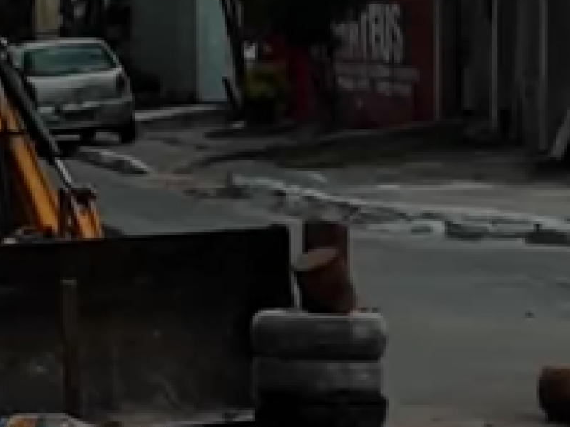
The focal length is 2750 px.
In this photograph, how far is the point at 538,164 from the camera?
32871mm

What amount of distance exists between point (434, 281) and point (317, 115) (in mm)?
23193

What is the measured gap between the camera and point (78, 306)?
42.0 ft

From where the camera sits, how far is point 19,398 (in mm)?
12753

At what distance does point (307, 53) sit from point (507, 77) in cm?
774

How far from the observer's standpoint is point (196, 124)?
47.7m

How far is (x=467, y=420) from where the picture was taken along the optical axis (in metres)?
14.1

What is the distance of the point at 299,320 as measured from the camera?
12504 millimetres

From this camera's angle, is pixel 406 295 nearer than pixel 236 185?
Yes

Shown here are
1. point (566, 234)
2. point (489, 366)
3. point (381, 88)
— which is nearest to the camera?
point (489, 366)

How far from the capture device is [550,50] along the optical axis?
34.5m

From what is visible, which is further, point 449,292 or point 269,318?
point 449,292

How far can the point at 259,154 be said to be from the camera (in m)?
38.2

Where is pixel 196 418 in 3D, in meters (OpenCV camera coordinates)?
(-0.42, 0.98, 13.09)

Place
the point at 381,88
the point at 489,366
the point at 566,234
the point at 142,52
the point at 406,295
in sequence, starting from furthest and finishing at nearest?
the point at 142,52, the point at 381,88, the point at 566,234, the point at 406,295, the point at 489,366

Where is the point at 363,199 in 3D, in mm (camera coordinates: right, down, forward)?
(830, -148, 29105)

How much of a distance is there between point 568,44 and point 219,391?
2164cm

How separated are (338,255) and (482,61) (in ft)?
88.6

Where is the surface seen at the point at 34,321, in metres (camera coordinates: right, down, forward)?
(-1.17, 0.51, 12.79)

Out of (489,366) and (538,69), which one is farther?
(538,69)

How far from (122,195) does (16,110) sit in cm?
1829

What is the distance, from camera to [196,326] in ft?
43.2

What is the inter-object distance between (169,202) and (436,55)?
9.69 m
